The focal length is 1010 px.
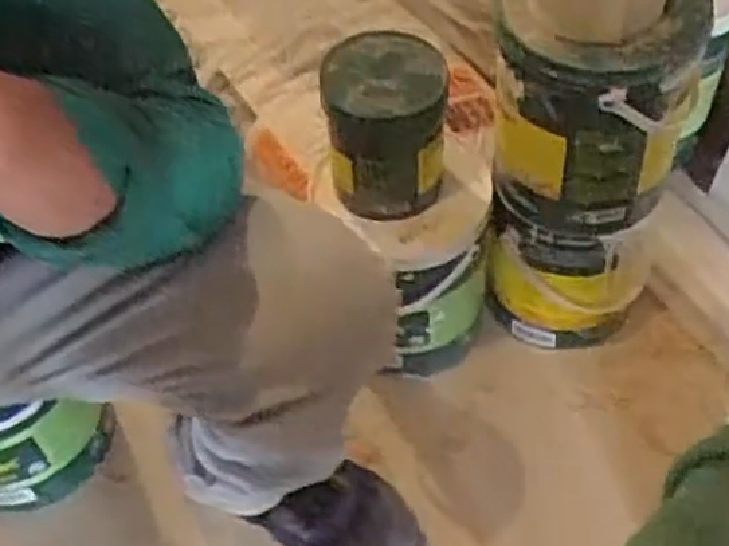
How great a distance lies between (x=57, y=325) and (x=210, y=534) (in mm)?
407

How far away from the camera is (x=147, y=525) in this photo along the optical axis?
1.020 metres

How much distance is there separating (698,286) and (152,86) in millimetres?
722

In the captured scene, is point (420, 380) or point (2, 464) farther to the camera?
point (420, 380)

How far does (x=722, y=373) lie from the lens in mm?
1077

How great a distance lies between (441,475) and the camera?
3.380 feet

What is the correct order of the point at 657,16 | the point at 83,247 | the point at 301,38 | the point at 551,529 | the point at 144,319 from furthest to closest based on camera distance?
the point at 301,38 > the point at 551,529 > the point at 657,16 > the point at 144,319 > the point at 83,247

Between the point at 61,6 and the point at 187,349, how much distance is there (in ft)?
0.712

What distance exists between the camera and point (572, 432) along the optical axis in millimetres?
1052

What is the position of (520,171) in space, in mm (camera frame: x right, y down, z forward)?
(140, -92, 900)

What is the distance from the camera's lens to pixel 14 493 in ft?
3.262

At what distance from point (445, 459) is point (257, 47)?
1.874 feet

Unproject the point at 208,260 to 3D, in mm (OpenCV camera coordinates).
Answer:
(-92, -7, 607)

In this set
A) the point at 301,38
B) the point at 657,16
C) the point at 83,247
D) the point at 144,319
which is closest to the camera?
the point at 83,247

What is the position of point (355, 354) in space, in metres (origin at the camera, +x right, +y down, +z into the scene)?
(-0.006, 0.052, 0.643)

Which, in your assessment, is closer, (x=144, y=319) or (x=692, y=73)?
(x=144, y=319)

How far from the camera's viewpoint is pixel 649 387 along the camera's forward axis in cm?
107.1

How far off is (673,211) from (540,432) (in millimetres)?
296

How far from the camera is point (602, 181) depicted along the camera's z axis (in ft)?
2.864

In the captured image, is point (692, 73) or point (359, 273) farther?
point (692, 73)

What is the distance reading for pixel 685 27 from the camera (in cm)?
79.2

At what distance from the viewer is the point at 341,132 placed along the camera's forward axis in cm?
87.5

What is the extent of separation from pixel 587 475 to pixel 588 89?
44.5 cm
